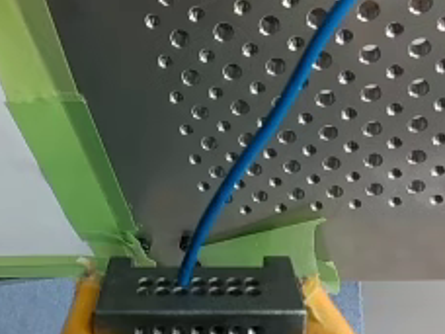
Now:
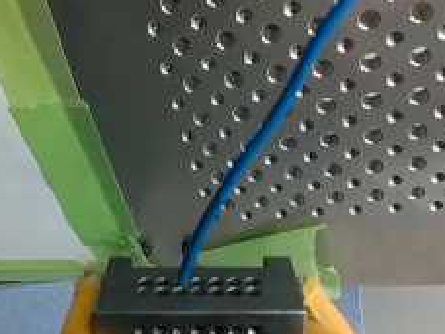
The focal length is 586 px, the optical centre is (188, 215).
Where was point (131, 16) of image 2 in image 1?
[129, 8]
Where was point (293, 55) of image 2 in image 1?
[292, 47]
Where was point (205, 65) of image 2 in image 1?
[203, 57]
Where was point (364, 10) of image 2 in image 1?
[363, 1]
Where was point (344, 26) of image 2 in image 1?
[346, 18]
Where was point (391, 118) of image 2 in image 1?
[390, 110]
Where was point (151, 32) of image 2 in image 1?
[148, 24]
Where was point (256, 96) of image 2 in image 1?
[255, 89]
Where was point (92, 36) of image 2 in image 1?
[89, 28]
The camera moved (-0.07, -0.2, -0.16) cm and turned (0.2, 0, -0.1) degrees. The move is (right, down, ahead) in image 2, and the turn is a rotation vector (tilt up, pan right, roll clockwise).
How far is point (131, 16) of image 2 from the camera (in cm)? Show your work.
Match in image 1: (129, 8)
Lens distortion: small
Without the rotation = (129, 8) rotated by (-0.2, 0, 0.1) degrees = (129, 10)
Disparity in y = 10 − 16 = -6 px, too small to triangulate
Estimated depth ≈ 26.2 cm
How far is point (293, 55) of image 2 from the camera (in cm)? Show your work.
Match in image 1: (292, 47)
Lens distortion: small
Without the rotation = (292, 47) rotated by (-0.2, 0, 0.1) degrees = (292, 49)
Disparity in y = 49 − 55 = -6 px, too small to triangulate
Estimated depth ≈ 26.3 cm
